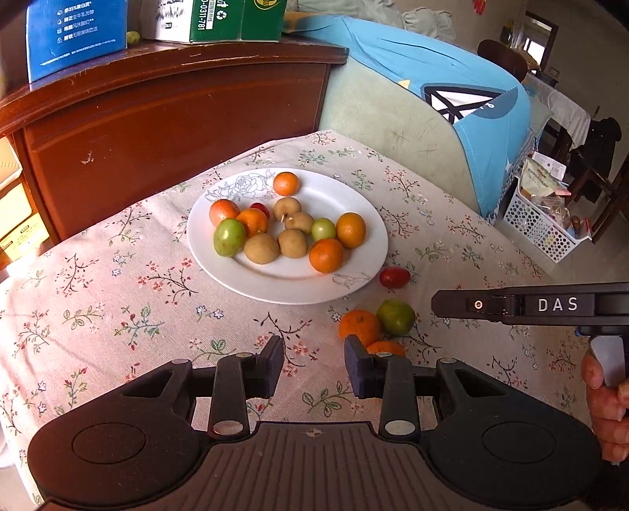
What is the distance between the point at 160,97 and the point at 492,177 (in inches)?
16.88

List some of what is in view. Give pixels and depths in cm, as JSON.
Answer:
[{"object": "red tomato", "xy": [394, 277], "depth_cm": 26.5}, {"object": "green fruit", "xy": [396, 317], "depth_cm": 22.6}, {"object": "white plate", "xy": [354, 275], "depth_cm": 25.9}, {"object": "dark wooden cabinet", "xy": [177, 106], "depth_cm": 26.3}, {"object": "blue cover", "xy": [452, 90], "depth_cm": 31.2}, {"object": "white basket", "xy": [539, 224], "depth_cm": 96.2}]

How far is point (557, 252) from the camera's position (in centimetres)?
94.7

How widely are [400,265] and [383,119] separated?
0.853 feet

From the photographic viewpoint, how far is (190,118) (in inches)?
11.33

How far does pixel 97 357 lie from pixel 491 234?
46.9cm

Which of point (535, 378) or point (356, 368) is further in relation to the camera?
point (535, 378)

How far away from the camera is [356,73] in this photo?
1.287ft

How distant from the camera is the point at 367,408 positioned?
0.634ft

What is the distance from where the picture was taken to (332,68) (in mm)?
413

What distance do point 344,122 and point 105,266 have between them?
422mm

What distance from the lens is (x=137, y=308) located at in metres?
0.209

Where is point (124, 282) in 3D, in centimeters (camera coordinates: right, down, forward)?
(-17.1, 1.0, 22.3)

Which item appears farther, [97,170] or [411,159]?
[411,159]

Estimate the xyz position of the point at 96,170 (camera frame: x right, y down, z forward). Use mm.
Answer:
(-232, -107, 233)

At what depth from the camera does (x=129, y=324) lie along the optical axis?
0.199m

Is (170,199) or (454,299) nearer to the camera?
(454,299)

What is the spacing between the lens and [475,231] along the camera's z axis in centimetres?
35.4
